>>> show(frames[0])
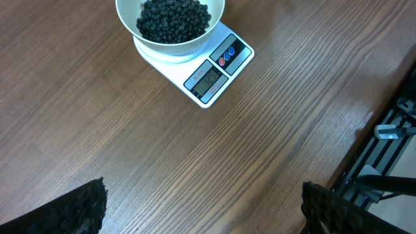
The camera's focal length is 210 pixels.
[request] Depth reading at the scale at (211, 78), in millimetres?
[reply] 386 mm
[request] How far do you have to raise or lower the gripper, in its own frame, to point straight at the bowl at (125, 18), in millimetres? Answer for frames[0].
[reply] up 66 mm
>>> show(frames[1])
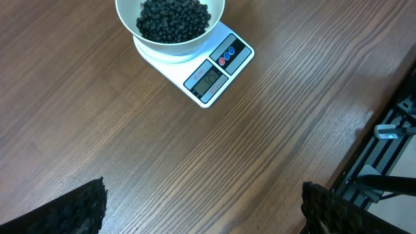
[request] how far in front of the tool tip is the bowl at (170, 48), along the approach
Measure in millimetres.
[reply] 259 mm
